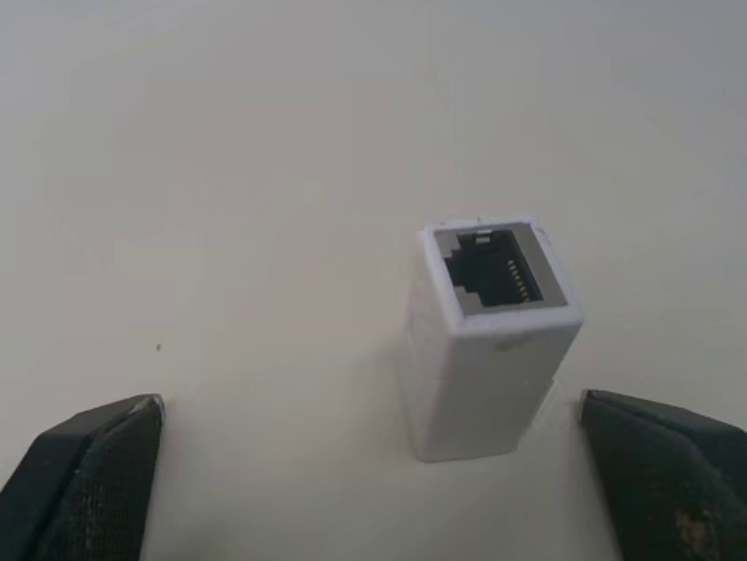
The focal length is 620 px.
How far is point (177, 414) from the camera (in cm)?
10.7
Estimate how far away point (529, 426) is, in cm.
10.6
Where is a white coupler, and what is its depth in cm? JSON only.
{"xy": [487, 337], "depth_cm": 8.0}
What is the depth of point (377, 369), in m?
0.112
